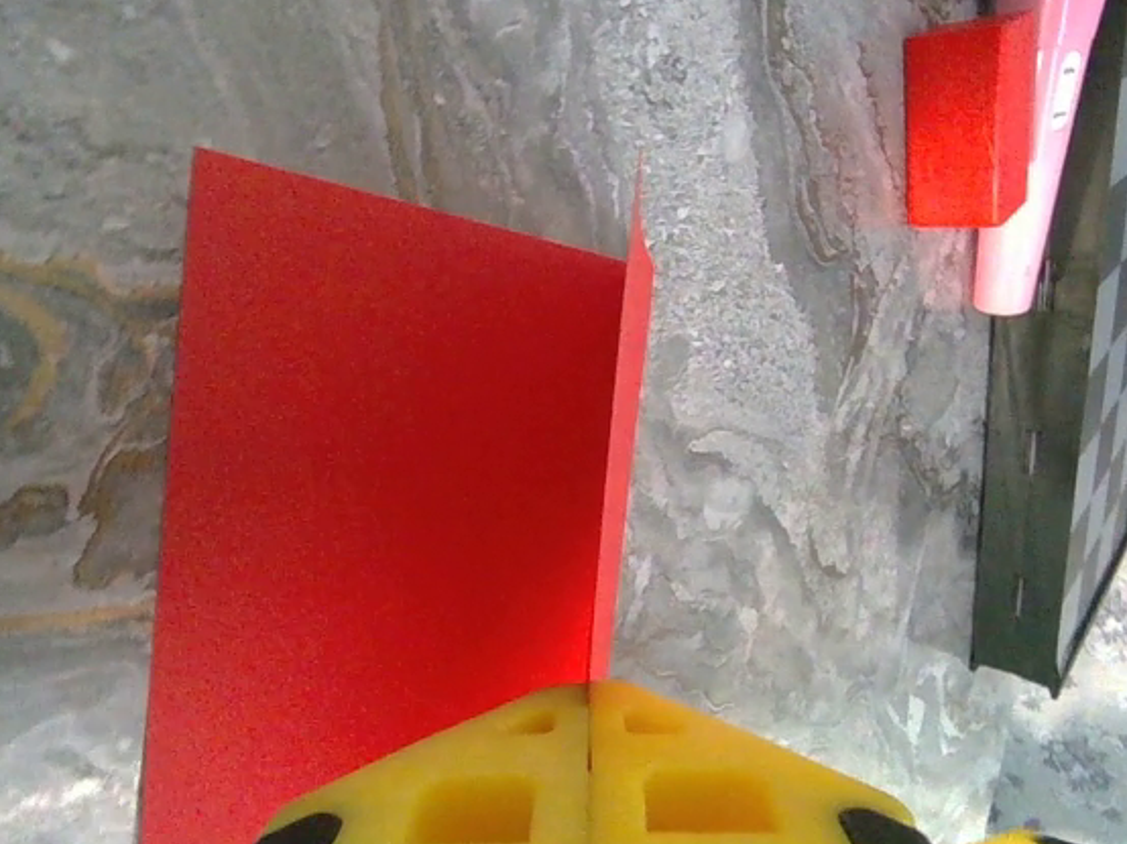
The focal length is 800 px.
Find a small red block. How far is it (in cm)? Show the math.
Location: (971, 72)
Endpoints: (969, 21), (969, 226)
Span in the image = 226 - 21 = 205 px
Real span ≈ 6.1 cm
Distance = focal length · real span / span in the image = 800 · 6.1 / 205 = 23.8 cm
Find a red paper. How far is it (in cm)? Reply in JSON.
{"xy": [405, 397], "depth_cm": 10.7}
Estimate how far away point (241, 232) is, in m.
0.104
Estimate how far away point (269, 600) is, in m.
0.110
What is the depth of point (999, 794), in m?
0.615
